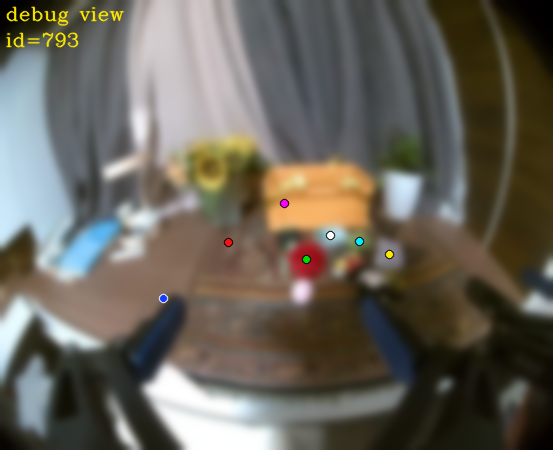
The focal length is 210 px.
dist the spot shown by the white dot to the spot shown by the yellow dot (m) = 0.158
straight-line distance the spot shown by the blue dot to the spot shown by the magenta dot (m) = 0.383
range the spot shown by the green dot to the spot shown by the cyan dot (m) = 0.162
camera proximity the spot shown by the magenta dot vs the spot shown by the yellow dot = spot shown by the yellow dot
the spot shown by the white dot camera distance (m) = 0.513
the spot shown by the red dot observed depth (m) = 0.579
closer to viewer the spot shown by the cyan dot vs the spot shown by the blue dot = spot shown by the blue dot
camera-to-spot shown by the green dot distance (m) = 0.402
